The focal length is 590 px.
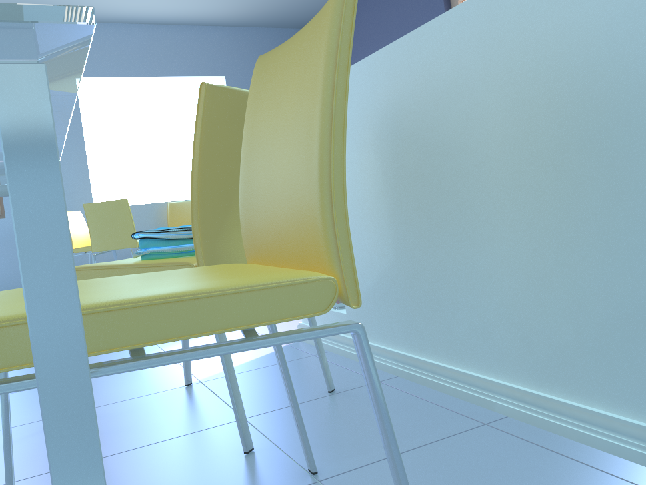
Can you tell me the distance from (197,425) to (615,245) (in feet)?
3.03

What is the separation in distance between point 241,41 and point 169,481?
234 inches

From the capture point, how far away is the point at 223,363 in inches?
44.1

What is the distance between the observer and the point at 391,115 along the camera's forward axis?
4.56 ft

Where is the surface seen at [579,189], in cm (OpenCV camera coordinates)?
(41, -9, 94)

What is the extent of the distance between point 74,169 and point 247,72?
207cm

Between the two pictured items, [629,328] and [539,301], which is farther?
[539,301]

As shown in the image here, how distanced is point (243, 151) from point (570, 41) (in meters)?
0.54

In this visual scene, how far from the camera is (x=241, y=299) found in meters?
0.58

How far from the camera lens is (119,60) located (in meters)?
5.82

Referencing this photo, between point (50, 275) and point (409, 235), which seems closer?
point (50, 275)

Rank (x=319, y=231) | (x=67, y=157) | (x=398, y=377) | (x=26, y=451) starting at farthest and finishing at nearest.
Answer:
(x=67, y=157)
(x=398, y=377)
(x=26, y=451)
(x=319, y=231)

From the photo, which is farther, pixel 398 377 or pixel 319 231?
pixel 398 377

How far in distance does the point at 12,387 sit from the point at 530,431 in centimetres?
88

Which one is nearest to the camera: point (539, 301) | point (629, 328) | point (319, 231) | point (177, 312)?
point (177, 312)

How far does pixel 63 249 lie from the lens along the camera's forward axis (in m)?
0.38

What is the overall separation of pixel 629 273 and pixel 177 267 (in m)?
0.79

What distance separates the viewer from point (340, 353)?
1.78 metres

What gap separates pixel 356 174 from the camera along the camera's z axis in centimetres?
158

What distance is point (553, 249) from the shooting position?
39.6 inches

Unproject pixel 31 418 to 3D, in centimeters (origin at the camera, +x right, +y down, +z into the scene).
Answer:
(-75, 45, 152)

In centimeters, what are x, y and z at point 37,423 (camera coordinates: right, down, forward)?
(-71, 45, 147)

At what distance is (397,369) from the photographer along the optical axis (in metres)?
1.49
